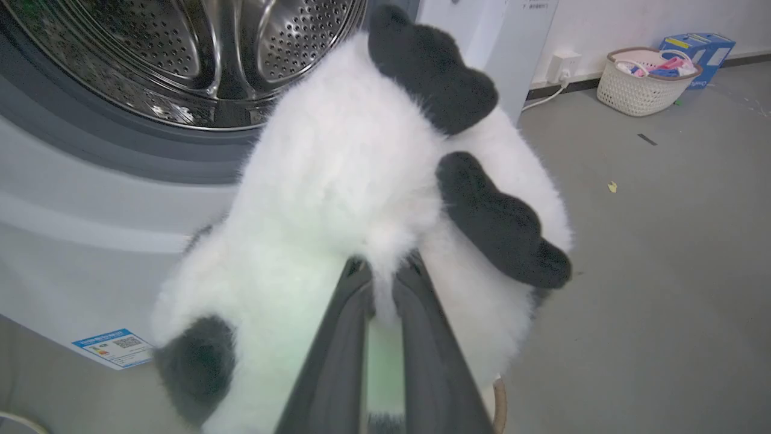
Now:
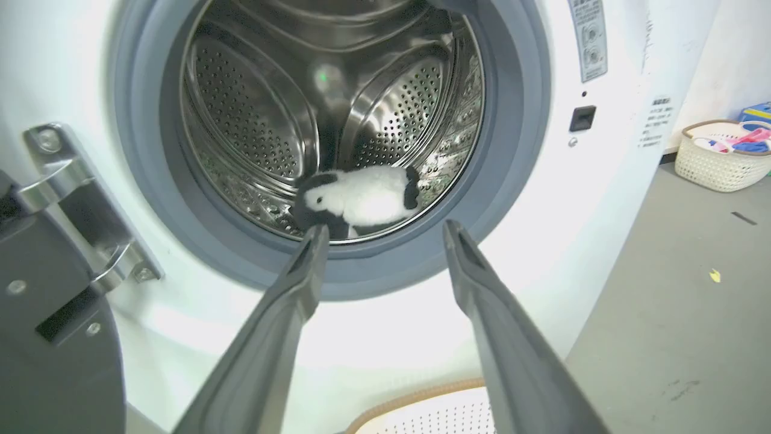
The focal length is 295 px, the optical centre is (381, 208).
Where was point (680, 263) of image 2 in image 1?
[585, 177]
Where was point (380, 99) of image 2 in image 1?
out of view
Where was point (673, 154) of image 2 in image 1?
[597, 79]
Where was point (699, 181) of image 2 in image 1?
[615, 106]
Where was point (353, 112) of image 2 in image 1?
out of view
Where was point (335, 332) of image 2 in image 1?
[222, 225]
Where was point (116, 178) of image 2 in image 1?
out of view
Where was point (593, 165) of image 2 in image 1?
[480, 35]
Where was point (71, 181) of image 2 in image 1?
out of view
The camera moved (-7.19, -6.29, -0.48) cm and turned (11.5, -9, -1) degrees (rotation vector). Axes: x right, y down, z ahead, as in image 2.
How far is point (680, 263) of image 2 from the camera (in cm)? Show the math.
Match in image 1: (585, 177)
Lens distortion: too large to triangulate
Depth ≈ 69.4 cm
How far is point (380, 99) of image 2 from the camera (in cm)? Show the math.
Match in image 1: out of view, so can't triangulate
Depth ≈ 58.8 cm
